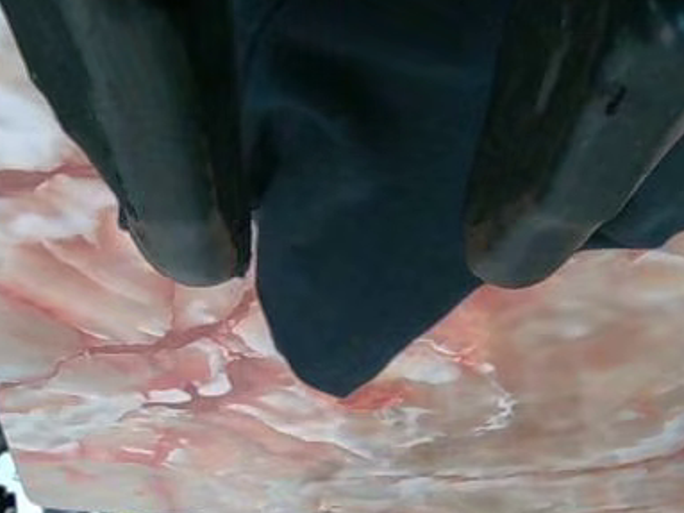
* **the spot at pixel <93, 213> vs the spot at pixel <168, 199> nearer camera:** spot at pixel <168, 199>
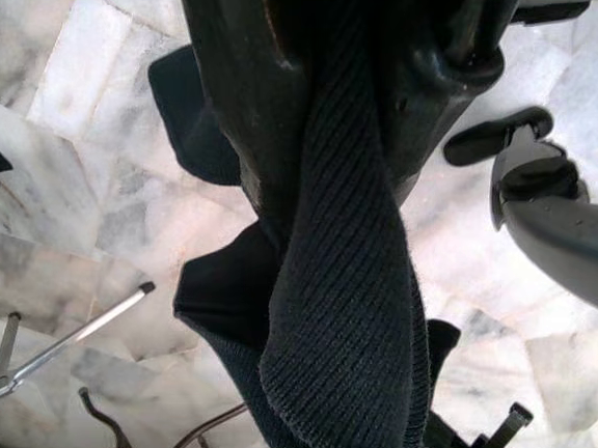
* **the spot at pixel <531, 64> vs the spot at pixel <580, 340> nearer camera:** spot at pixel <531, 64>
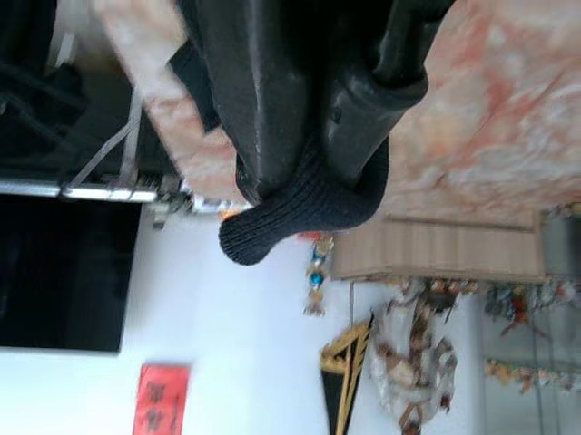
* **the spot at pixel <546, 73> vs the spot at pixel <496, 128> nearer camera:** spot at pixel <546, 73>
